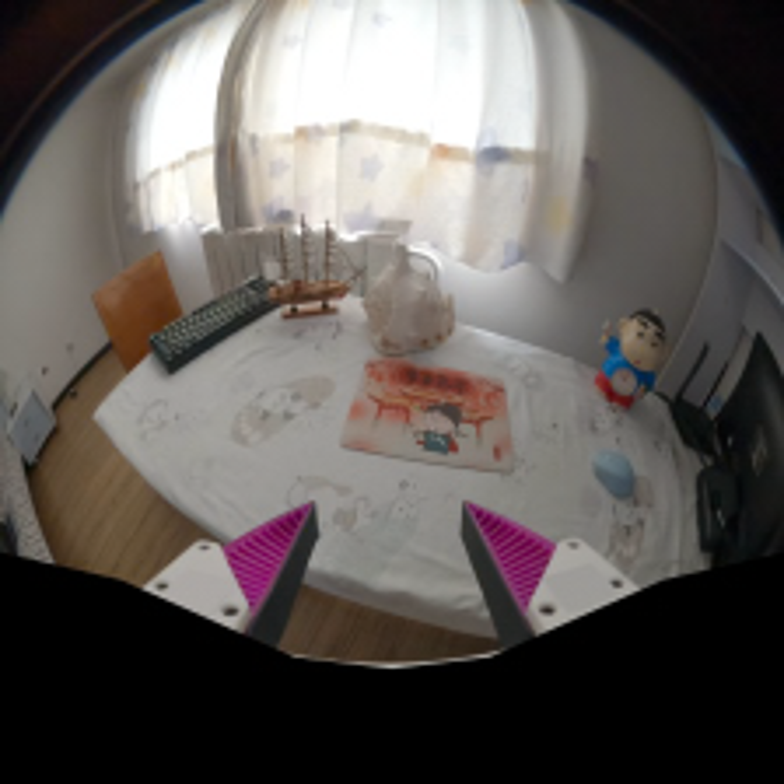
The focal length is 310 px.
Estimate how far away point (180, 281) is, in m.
1.285
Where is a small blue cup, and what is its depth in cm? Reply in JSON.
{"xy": [617, 467], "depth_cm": 39.0}
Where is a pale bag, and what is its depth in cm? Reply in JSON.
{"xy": [411, 302], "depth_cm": 53.0}
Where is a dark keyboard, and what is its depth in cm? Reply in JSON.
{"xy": [211, 327], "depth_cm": 55.1}
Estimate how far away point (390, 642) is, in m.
0.786
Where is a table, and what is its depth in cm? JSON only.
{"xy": [246, 439], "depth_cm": 42.2}
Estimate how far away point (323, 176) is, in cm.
68.6
